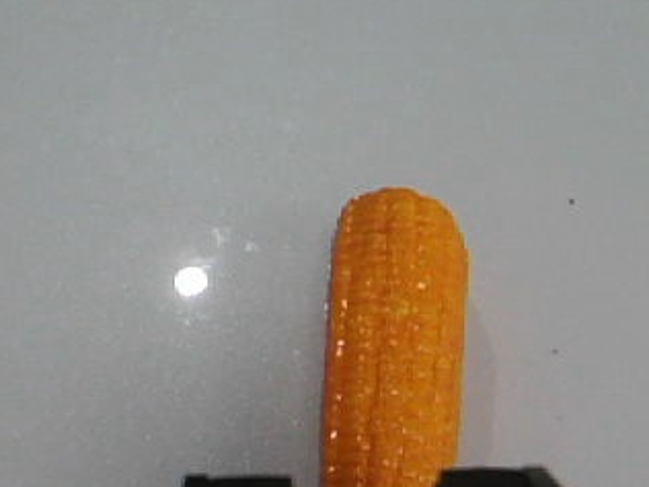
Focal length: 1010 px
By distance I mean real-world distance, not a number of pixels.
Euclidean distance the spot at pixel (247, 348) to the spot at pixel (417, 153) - 11 centimeters.
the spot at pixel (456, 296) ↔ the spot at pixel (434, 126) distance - 10 centimeters.
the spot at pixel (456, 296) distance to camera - 32 centimeters.
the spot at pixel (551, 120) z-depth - 40 centimeters.
